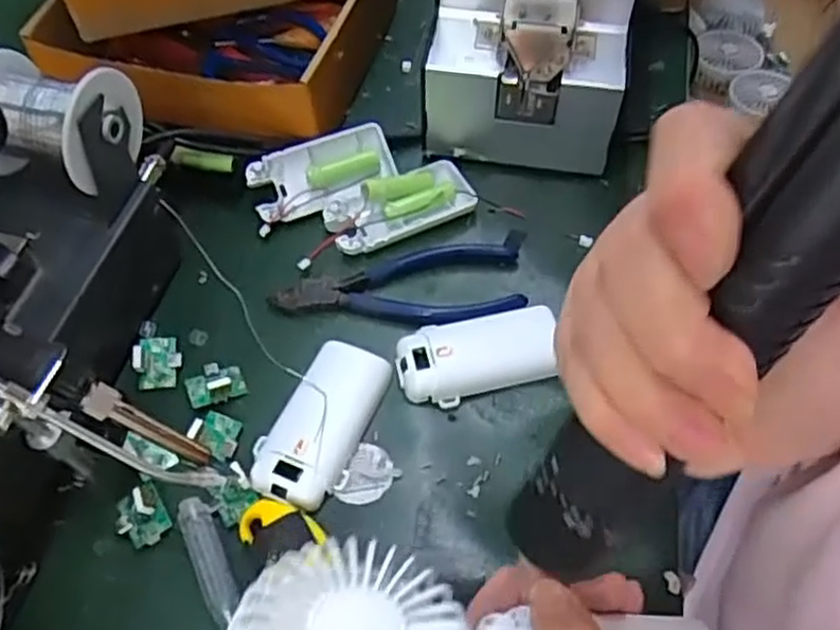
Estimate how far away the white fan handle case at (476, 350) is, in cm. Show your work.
Edge pixels: (396, 375), (553, 343)
Physical span across the line of sight ≈ 9.1 cm
Apparent span = √((553 − 396)² + (375 − 343)²) = 160 px
Focal length ≈ 760 px
Distance = focal length × physical span / apparent span = 760 × 9.1 / 160 = 43.2 cm
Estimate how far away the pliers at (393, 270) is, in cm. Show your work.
Edge pixels: (269, 304), (518, 262)
Physical span across the line of sight ≈ 15.1 cm
Apparent span = √((518 − 269)² + (304 − 262)²) = 253 px
Distance = focal length × physical span / apparent span = 760 × 15.1 / 253 = 45.4 cm
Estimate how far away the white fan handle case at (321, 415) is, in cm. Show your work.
Edge pixels: (360, 348), (276, 498)
Physical span across the line of sight ≈ 9.2 cm
Apparent span = √((360 − 276)² + (498 − 348)²) = 172 px
Distance = focal length × physical span / apparent span = 760 × 9.2 / 172 = 40.7 cm
